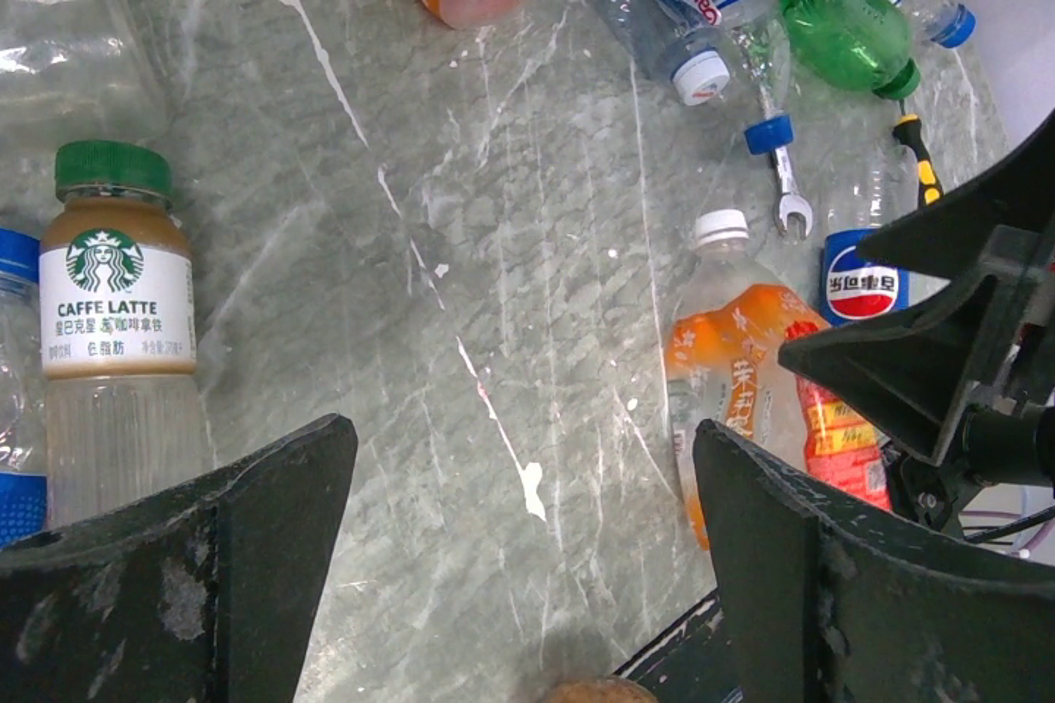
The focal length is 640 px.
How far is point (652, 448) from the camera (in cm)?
39.7
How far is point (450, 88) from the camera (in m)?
0.360
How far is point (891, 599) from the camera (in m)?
0.064
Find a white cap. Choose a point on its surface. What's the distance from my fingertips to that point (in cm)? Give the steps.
Where the fingertips would meet: pixel (521, 430), depth ≈ 14.9 cm
White cap: pixel (702, 76), depth ≈ 38.5 cm
Ahead = object depth - fingertip depth = 38.5 - 14.9 = 23.6 cm
Right of the fingertips ≈ 10.1 cm
Down from the fingertips ≈ -18.8 cm
Distance = √(ahead² + right² + down²) = √(23.6² + 10.1² + (-18.8)²) = 31.8 cm
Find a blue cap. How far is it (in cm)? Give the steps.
Location: (767, 135)
Edge pixels: (748, 143), (792, 127)
Span in pixels = √((792 - 748)² + (143 - 127)²) = 47 px
True span ≈ 3.1 cm
Distance from the camera = focal length × true span / span in pixels = 640 × 3.1 / 47 = 42.2 cm
